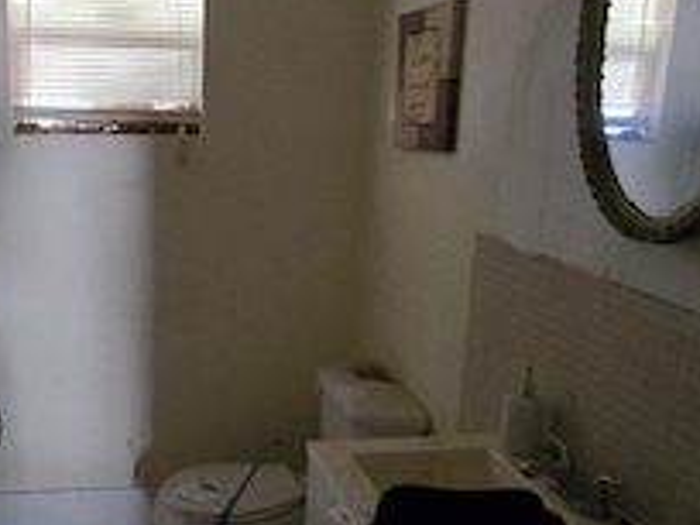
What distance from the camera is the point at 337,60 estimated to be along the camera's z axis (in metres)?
2.52

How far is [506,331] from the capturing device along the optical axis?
5.73ft

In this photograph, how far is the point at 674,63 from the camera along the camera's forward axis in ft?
4.27

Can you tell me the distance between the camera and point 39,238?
2.35 metres

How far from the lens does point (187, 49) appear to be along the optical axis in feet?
7.90

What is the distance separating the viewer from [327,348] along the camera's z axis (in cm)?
270

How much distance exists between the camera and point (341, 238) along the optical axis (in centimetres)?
264

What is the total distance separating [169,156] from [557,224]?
126cm

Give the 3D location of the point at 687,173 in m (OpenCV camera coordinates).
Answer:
(0.44, -0.12, 1.27)

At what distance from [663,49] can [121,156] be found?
154 centimetres

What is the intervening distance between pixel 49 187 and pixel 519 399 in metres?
1.49

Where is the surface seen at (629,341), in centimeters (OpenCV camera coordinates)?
(41, 13, 141)

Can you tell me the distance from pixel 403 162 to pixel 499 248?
1.98ft

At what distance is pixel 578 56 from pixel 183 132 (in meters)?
1.27

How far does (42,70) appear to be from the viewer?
228 centimetres

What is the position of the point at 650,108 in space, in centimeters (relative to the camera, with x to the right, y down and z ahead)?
(42, -22, 134)

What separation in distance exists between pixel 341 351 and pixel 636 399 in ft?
4.61

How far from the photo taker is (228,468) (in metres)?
2.28
